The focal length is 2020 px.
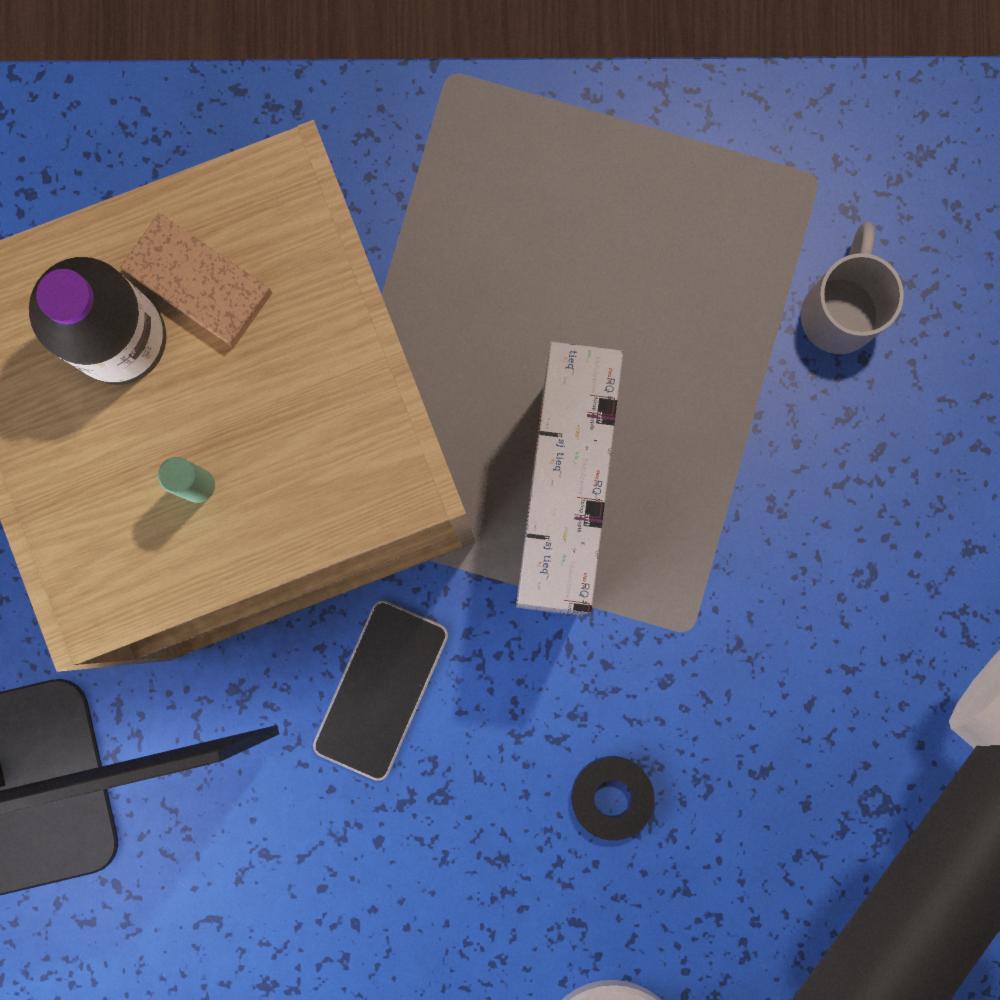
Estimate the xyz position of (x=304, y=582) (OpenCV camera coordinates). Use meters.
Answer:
(-0.148, 0.062, 1.524)

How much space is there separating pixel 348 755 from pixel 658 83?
64.8 cm

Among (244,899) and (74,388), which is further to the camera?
(244,899)

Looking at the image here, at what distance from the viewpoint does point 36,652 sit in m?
1.750

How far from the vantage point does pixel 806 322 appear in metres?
1.743

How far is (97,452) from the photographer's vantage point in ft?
4.308

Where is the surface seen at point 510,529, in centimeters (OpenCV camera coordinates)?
(0.9, 2.6, 175.5)

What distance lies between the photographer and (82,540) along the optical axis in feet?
4.296

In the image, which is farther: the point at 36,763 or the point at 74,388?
the point at 36,763

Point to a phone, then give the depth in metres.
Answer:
(380, 690), 1.739 metres

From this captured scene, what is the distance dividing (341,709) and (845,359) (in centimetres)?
53.4

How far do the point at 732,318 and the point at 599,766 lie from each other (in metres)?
0.406

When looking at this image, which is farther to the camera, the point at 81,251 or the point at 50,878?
the point at 50,878

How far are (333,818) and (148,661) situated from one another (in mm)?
235

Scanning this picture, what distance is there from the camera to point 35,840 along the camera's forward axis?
1.730 meters

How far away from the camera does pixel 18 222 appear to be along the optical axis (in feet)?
5.820

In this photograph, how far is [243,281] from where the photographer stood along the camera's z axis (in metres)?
1.299

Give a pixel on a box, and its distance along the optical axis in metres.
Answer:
(196, 279), 1.300 metres

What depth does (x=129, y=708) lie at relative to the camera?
174.7 cm
